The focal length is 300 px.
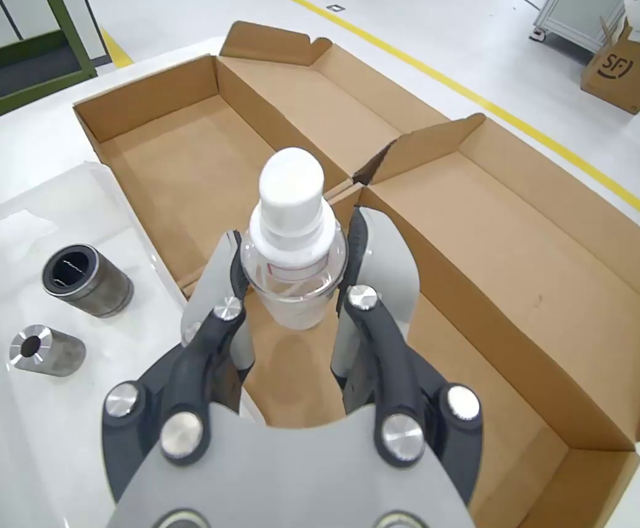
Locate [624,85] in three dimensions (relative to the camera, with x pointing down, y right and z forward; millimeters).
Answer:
(-976, 1703, 1443)

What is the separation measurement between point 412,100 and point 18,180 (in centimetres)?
59.7

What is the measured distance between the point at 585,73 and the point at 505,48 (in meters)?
0.502

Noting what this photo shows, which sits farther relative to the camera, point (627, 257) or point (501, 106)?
point (501, 106)

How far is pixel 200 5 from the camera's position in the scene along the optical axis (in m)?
1.738

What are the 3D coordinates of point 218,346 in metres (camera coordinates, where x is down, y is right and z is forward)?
(0.022, -0.027, 0.080)

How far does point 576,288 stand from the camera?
0.314 metres

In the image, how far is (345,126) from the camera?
1.299 feet

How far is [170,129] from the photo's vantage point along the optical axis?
0.413 m

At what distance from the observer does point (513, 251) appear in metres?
0.314

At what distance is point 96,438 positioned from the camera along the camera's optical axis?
25.7 centimetres

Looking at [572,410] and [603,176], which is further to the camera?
[603,176]

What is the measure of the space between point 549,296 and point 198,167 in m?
0.436

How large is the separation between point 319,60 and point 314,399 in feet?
1.854

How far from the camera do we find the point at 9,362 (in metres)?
0.271

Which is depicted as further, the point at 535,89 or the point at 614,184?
the point at 535,89

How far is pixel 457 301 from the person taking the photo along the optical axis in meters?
0.300
